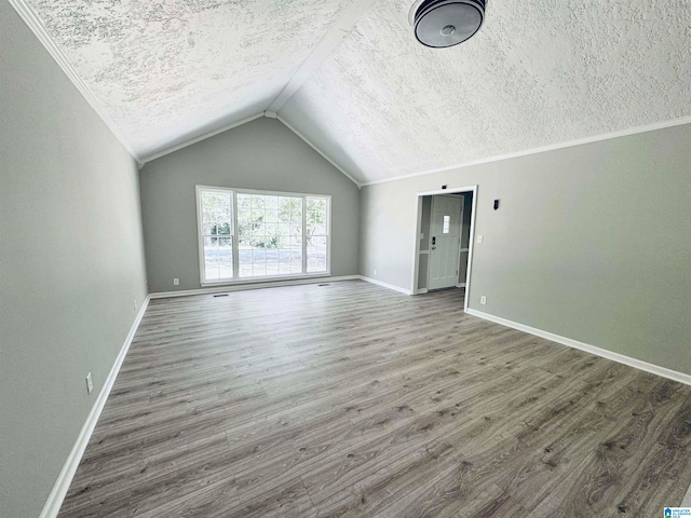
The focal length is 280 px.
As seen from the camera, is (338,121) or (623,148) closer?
(623,148)

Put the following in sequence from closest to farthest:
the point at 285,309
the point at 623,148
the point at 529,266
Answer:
the point at 623,148 < the point at 529,266 < the point at 285,309

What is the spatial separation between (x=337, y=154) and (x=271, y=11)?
4.10 meters

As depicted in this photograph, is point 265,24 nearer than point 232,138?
Yes

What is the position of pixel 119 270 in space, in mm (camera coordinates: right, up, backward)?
(-2350, -118, -2912)

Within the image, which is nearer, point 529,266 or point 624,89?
point 624,89

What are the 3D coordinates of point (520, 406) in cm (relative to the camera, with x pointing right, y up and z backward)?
(139, -117, -222)

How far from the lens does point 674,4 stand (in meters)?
1.93

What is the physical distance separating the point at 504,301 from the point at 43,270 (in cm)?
472

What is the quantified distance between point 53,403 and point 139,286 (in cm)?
324

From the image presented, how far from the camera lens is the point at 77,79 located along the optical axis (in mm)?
1880

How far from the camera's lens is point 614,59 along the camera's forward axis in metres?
2.38

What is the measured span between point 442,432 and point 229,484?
4.43ft

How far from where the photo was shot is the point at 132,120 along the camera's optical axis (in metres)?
2.95

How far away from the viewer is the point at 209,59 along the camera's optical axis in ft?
8.03

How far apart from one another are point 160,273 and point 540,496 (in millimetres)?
5858

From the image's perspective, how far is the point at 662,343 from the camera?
2734mm

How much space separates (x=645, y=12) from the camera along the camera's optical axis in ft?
6.66

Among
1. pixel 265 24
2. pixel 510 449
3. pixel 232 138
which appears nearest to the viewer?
pixel 510 449

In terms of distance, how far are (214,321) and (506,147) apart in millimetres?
4747

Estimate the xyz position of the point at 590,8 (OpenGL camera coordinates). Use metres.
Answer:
(1.86, 1.91, -2.14)

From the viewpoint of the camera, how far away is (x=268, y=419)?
6.63ft

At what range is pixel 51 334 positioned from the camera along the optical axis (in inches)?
55.5
